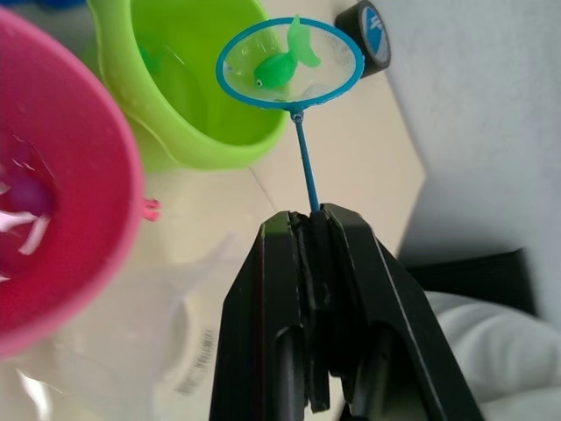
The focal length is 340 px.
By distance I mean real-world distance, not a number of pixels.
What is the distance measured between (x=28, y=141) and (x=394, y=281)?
0.179 meters

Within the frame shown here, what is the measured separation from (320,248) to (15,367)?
0.555ft

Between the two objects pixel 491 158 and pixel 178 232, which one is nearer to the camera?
pixel 178 232

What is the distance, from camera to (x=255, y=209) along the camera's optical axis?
0.321 meters

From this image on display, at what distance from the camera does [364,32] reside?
464mm

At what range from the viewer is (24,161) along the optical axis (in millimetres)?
166

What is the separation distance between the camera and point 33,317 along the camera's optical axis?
10.9 centimetres

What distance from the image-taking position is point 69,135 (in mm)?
151

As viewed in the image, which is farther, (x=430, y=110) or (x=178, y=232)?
(x=430, y=110)

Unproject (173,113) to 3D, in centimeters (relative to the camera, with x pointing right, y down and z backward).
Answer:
(-5.3, -4.6, -16.8)

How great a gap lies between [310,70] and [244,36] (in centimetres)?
4.2

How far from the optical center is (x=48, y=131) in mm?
155

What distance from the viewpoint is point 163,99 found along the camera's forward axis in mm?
166

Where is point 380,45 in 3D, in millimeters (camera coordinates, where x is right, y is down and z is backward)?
(149, -239, -502)

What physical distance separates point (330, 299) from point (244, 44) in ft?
0.547

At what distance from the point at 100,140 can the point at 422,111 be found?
0.634 metres

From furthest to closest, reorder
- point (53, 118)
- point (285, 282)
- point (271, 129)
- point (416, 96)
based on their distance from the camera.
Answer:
1. point (416, 96)
2. point (271, 129)
3. point (53, 118)
4. point (285, 282)

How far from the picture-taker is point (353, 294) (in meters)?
0.060

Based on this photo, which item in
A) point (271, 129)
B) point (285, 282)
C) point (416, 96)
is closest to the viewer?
point (285, 282)

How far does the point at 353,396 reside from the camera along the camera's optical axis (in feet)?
0.211

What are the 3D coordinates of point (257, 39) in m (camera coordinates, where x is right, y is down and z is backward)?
(-0.013, -0.093, -0.190)

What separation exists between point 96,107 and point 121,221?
0.155ft

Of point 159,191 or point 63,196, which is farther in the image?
point 159,191
